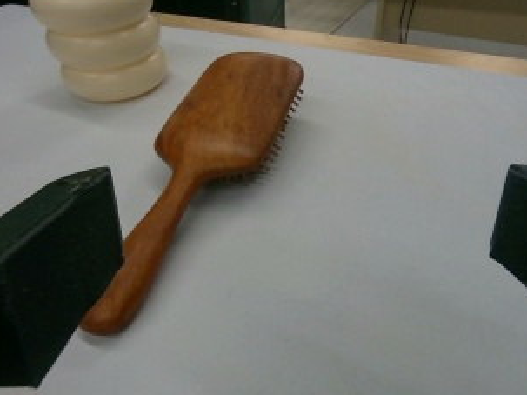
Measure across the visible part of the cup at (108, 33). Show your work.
Physical span ≈ 10.1 cm
Edge pixels: (47, 46), (159, 24)
Apparent span = √((159 − 47)² + (46 − 24)²) = 114 px
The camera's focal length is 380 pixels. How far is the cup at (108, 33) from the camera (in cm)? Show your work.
Distance from the camera = focal length × physical span ÷ apparent span = 380 × 10.1 ÷ 114 = 33.7 cm
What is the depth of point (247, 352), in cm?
17.9
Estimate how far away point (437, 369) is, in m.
0.17
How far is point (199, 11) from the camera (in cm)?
153.4
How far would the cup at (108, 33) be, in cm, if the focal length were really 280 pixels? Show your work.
Distance from the camera = focal length × physical span ÷ apparent span = 280 × 10.1 ÷ 114 = 24.8 cm
